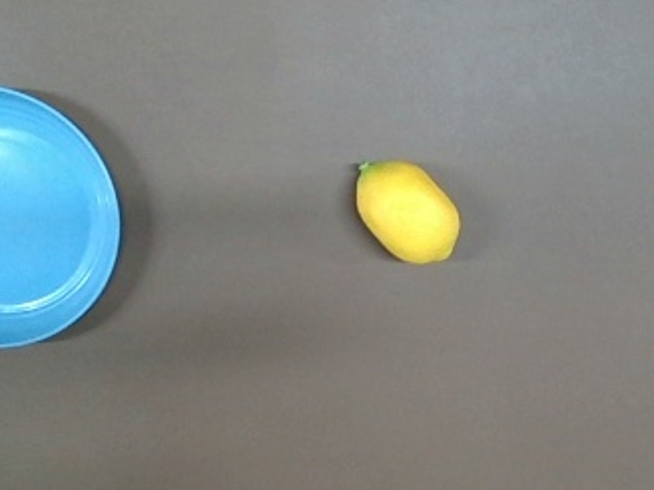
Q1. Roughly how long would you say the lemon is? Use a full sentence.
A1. The actual length of the lemon is close to 9.2 centimeters.

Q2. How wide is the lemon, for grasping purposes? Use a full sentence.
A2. To fit around the lemon, the fingers should spread 5.7 centimeters.

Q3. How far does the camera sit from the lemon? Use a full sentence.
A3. The image puts the lemon at a depth of 56.0 centimeters.

